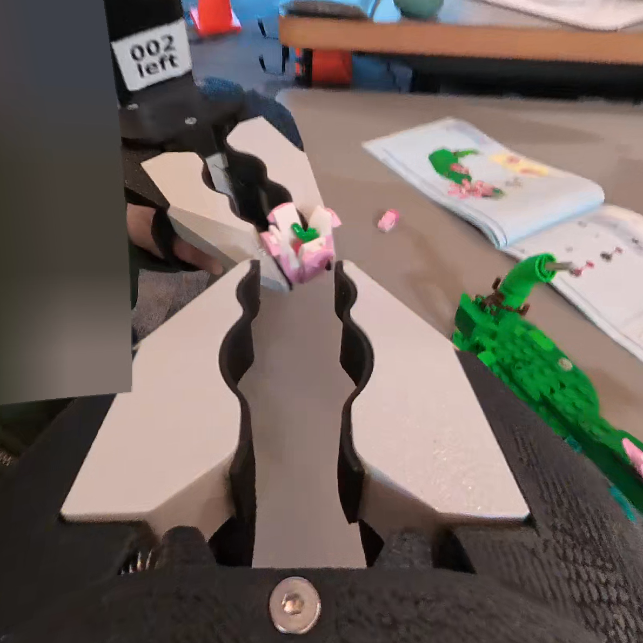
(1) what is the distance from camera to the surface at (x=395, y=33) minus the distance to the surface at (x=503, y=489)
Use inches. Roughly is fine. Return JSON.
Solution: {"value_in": 17}
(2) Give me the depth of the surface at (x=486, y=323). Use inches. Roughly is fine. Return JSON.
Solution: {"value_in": 10}
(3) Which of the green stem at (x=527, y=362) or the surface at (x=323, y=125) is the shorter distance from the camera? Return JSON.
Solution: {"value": "green stem at (x=527, y=362)"}
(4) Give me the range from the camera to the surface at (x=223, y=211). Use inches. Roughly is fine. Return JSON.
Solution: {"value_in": 7}
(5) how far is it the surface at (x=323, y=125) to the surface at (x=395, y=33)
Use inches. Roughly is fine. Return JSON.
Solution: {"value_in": 5}
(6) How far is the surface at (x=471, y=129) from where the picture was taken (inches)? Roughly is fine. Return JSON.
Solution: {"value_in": 19}
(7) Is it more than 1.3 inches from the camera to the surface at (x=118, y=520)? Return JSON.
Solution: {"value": true}
